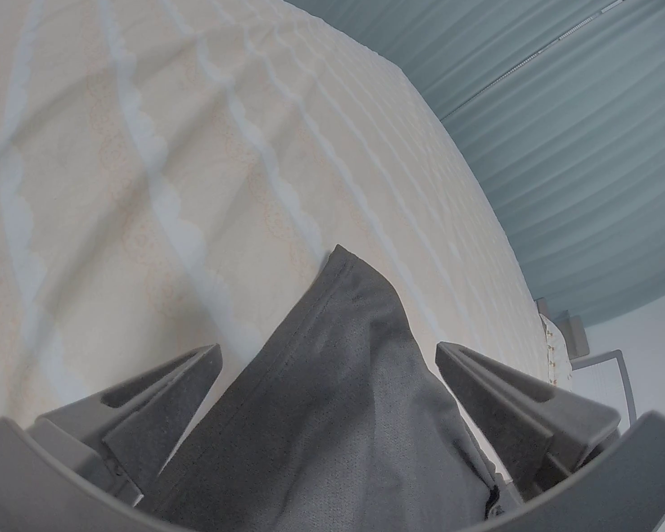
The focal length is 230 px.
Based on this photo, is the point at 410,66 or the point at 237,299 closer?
the point at 237,299

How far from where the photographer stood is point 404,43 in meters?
0.902

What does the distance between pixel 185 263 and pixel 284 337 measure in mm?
61

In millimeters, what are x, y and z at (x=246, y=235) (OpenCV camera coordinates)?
(-47, -16, 123)

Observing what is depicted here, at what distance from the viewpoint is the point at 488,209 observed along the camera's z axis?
0.781 meters

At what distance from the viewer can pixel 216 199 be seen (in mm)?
116

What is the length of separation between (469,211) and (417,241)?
359mm

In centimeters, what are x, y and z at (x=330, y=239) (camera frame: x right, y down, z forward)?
(-0.1, -1.9, 16.6)

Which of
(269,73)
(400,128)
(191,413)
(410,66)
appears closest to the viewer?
(191,413)

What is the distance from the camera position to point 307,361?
120 millimetres

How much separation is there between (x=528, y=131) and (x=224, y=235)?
1.442 m

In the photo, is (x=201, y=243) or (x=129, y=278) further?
(x=201, y=243)

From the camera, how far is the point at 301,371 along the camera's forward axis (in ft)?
0.380

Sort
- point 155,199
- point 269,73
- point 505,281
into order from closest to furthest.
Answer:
point 155,199, point 269,73, point 505,281

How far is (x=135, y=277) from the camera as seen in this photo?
3.19 inches

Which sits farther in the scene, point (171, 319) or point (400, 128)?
point (400, 128)

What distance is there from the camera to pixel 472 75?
841 mm

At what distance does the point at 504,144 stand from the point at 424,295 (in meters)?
1.266

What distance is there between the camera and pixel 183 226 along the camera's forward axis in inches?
3.95

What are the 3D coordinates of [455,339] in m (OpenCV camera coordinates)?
(0.138, 0.085, 0.246)

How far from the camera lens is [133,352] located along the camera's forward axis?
7.4cm

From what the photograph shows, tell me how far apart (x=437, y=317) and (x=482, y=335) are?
0.474ft

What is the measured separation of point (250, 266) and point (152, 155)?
0.080 m
